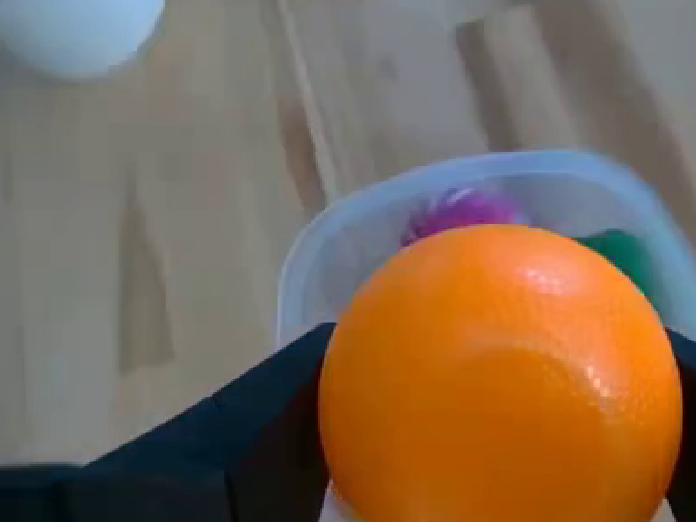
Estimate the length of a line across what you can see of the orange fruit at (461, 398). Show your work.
Real size ≈ 4.9 cm
Opposite edges: (320, 398), (680, 398)
Apparent size = 680 - 320 = 360 px
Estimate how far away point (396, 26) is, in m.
0.35
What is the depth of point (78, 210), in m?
0.35
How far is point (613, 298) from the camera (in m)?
0.08
